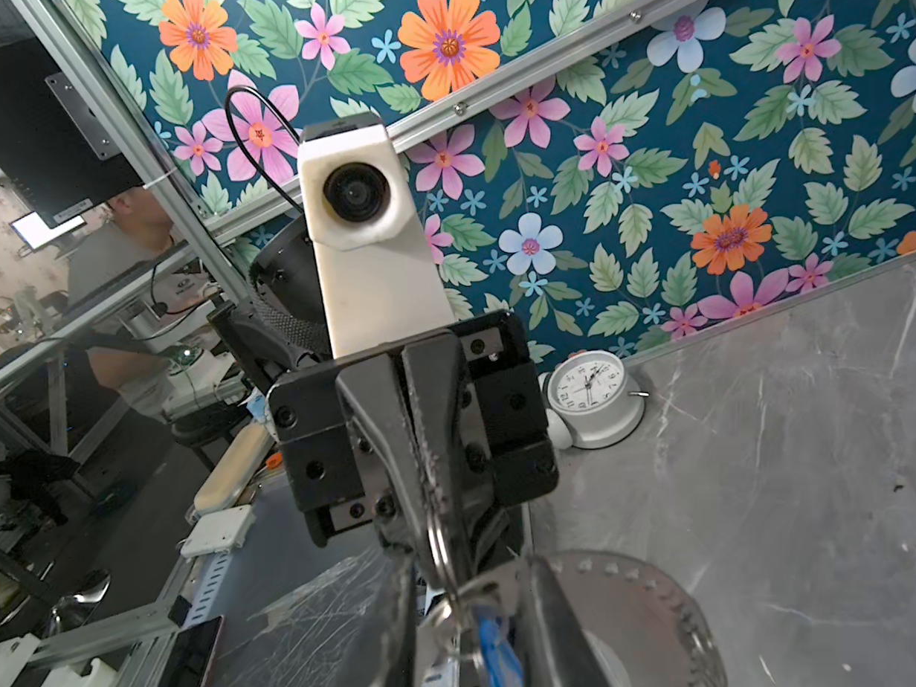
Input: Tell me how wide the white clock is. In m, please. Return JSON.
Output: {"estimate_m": 0.09}
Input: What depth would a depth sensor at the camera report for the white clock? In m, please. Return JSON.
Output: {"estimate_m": 0.62}
